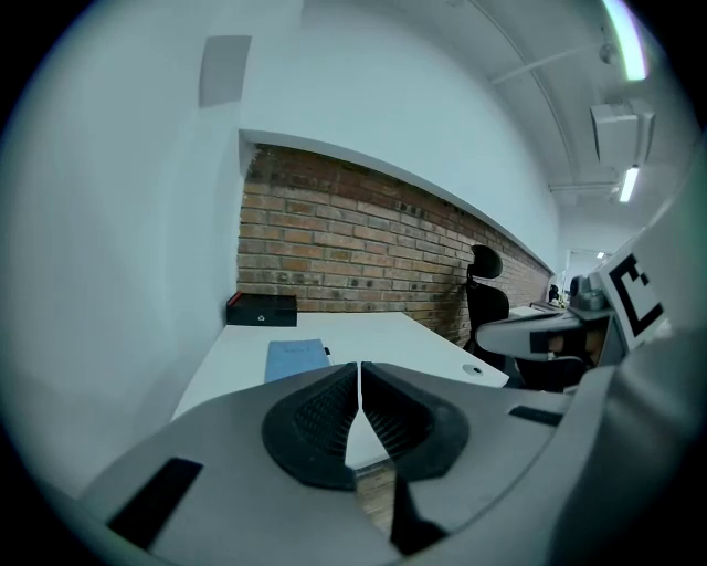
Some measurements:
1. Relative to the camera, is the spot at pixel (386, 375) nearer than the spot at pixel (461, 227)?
Yes.
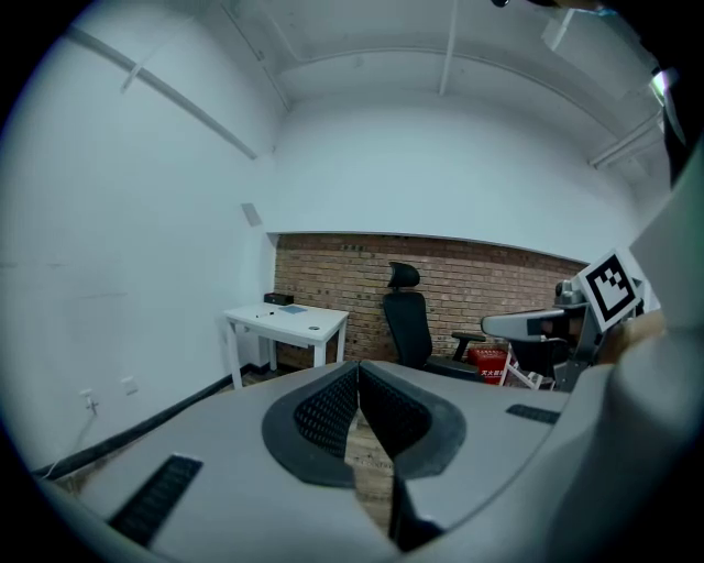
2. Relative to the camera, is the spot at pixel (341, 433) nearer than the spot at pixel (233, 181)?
Yes.
